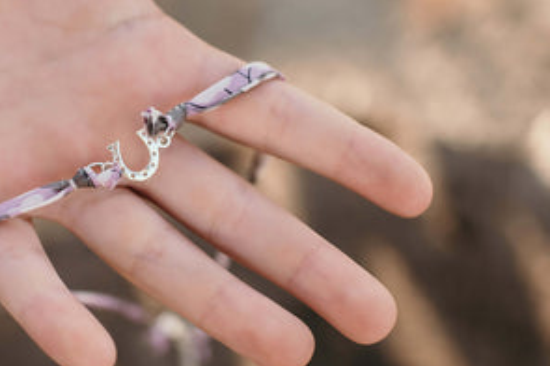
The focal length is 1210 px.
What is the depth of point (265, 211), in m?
0.24
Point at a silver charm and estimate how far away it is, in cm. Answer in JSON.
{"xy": [153, 155], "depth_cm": 24.0}
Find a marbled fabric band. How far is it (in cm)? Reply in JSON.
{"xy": [109, 168], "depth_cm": 23.8}
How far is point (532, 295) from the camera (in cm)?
32.7
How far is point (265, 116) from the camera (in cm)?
24.2
